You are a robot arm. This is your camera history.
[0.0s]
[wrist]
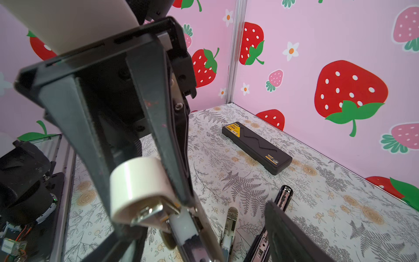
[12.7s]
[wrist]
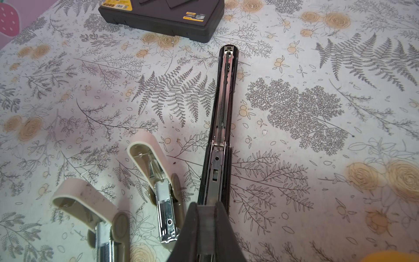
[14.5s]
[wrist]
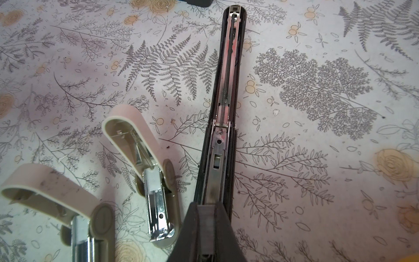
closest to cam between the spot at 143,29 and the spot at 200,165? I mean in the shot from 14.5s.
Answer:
the spot at 200,165
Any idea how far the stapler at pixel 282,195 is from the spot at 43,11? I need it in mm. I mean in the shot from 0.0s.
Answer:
427 millimetres
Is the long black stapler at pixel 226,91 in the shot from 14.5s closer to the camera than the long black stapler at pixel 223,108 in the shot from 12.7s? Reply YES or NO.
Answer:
YES
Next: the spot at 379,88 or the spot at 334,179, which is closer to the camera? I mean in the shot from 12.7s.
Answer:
the spot at 334,179
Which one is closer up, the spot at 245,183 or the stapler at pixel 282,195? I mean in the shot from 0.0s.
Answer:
the stapler at pixel 282,195
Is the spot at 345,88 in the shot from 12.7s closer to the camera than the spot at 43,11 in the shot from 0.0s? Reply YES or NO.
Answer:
NO
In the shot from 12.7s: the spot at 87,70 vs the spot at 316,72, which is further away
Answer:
the spot at 87,70
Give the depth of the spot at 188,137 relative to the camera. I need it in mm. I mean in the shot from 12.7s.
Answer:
196 millimetres
